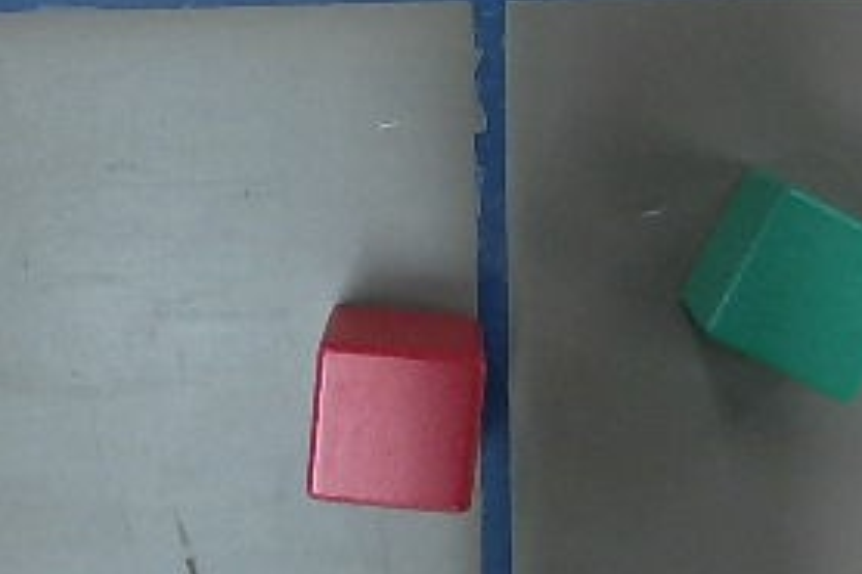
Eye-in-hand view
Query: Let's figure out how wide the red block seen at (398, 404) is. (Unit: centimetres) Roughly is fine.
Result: 5cm
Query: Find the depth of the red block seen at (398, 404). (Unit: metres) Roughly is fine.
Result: 0.42m
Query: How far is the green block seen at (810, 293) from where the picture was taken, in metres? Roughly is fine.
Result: 0.41m
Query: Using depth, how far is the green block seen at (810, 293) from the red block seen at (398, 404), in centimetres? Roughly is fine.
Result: 12cm
